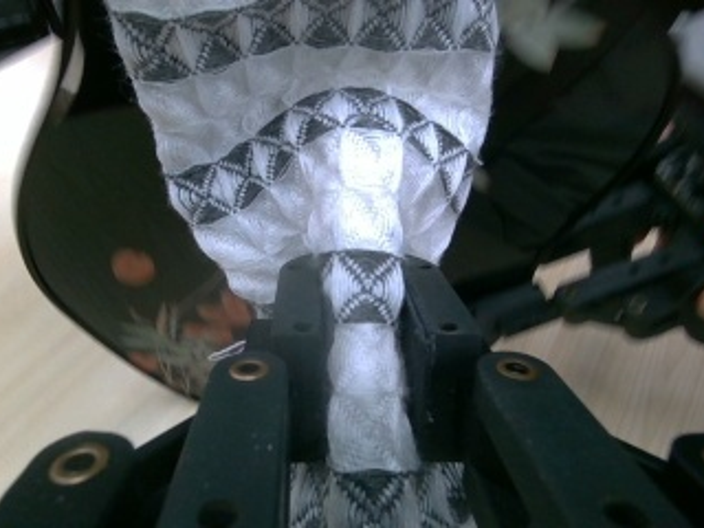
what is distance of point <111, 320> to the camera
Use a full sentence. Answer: Judging by eye, point <111, 320> is 18.7 centimeters from the camera.
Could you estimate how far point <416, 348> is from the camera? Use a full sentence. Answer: The camera is separated from point <416, 348> by 7.7 centimeters.
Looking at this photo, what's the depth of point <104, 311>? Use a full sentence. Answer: From the lens, point <104, 311> is about 18.2 centimeters away.
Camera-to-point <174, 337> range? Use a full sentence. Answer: The range from the camera to point <174, 337> is 20.1 centimeters.
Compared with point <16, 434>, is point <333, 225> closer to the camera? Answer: yep
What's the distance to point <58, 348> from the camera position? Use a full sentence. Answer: The scene depth at point <58, 348> is 25.7 centimeters.
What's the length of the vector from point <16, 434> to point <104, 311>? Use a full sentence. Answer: Point <16, 434> and point <104, 311> sit about 11.3 centimeters from each other.
